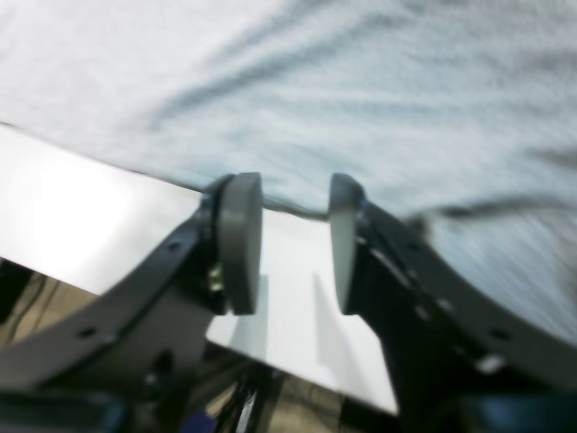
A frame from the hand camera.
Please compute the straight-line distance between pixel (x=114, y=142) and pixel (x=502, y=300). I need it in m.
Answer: 0.237
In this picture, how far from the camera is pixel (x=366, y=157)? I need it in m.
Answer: 0.181
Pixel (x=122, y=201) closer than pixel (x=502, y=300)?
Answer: Nope.
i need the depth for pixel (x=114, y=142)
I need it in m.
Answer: 0.214
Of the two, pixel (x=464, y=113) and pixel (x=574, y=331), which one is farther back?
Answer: pixel (x=464, y=113)
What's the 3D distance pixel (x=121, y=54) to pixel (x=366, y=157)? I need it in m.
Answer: 0.179
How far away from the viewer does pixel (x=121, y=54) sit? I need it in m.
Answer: 0.229
